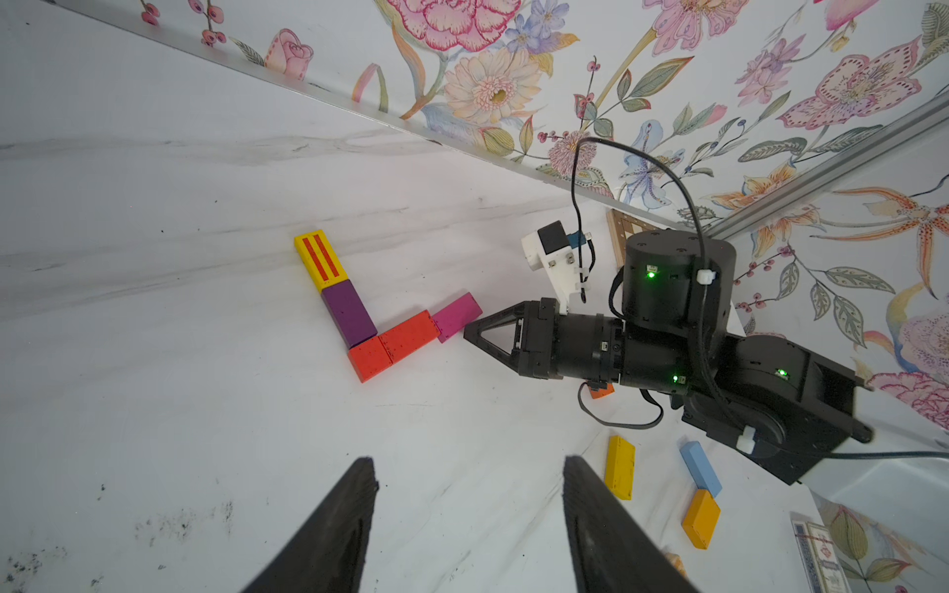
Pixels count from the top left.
**How far to the left or right of where the gripper is pointing is the purple block at (349,314)? Roughly is fine. Tell me briefly.**
Roughly 12 cm left.

**Is the red cube at (369,359) rightward of where the gripper currently is?**
no

**Is the red block at (410,336) left or right of the gripper, and by how much? Roughly is fine. Tell me briefly.**
Something like 6 cm left.

**how far is the yellow striped block at (319,259) off the gripper centerline, left or right? Roughly is fine. Tell me briefly.**
About 15 cm left, I think.

